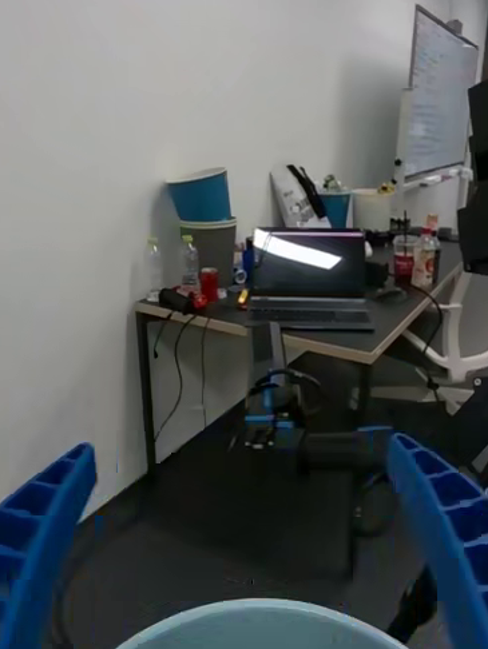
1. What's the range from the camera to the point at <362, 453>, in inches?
about 16.4 in
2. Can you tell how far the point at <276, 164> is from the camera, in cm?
about 228.4 cm
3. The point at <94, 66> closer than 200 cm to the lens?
yes
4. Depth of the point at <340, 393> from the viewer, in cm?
about 230.5 cm
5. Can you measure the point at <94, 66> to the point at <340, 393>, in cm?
about 158.7 cm
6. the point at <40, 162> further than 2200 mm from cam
no
